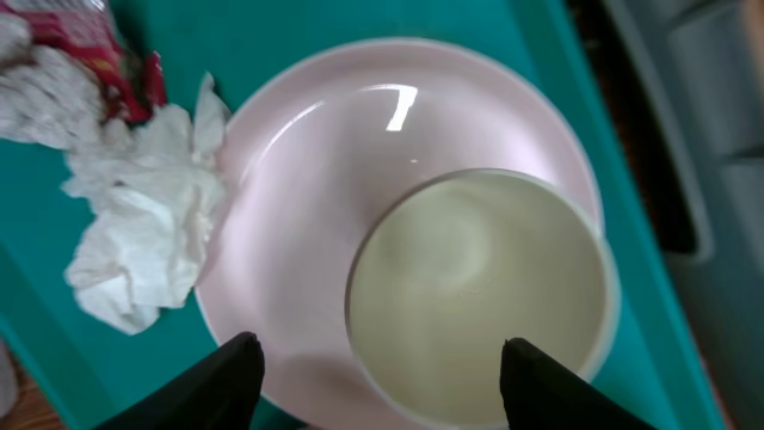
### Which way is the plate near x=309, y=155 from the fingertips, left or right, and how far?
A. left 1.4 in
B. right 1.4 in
A

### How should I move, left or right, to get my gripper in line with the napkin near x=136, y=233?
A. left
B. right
A

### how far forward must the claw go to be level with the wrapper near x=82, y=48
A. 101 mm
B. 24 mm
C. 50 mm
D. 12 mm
A

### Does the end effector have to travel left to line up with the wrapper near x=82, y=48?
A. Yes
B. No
A

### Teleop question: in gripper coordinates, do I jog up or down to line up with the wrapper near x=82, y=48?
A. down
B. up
B

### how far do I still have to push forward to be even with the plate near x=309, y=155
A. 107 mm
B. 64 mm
A

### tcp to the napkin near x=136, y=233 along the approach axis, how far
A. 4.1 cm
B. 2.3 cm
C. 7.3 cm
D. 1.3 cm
C

